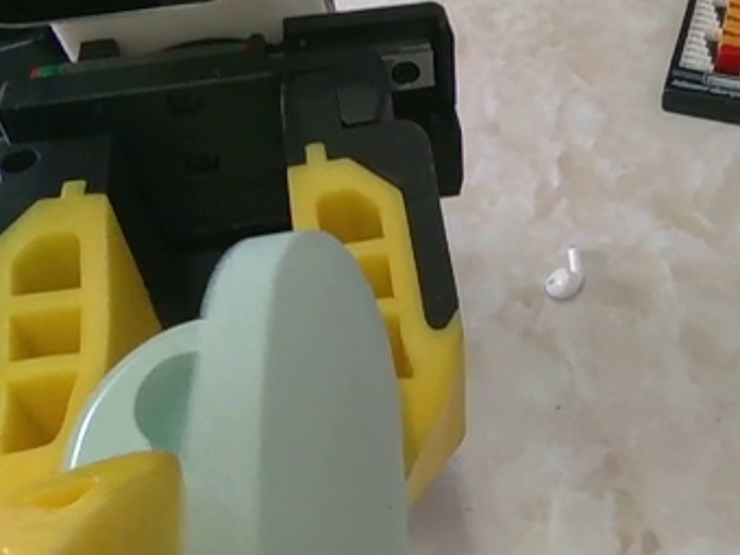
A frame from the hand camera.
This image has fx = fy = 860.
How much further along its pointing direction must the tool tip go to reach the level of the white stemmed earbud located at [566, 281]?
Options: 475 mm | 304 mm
304 mm
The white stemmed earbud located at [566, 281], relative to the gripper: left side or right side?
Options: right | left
right
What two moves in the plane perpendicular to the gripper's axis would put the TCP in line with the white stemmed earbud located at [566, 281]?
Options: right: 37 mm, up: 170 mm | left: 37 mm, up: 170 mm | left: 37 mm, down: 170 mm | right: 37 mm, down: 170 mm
right: 37 mm, down: 170 mm
